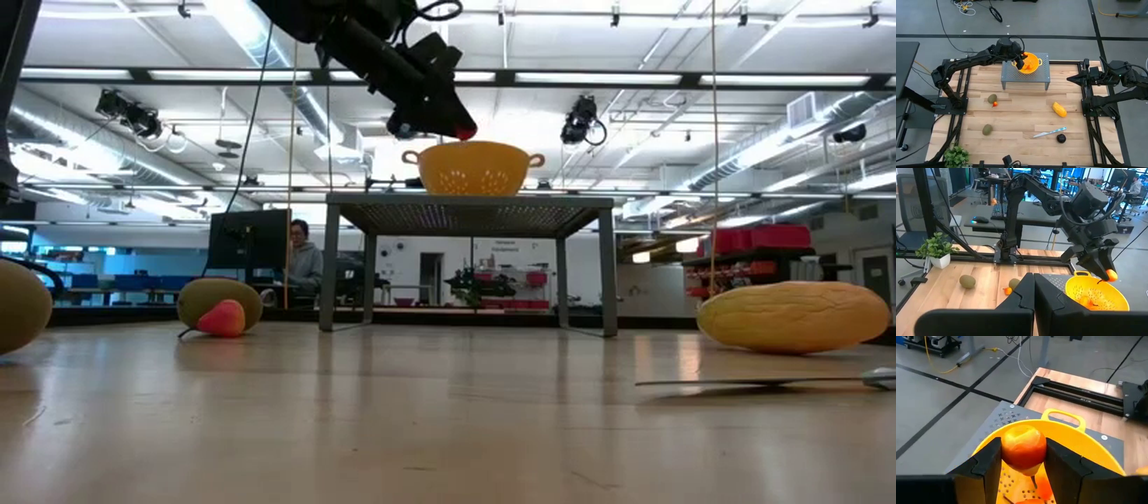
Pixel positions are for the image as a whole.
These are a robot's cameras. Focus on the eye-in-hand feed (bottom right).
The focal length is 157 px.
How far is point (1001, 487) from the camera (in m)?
0.183
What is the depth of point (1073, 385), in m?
0.618
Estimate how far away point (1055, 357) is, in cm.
255.8
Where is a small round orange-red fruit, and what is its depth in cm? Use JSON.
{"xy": [1022, 446], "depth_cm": 8.6}
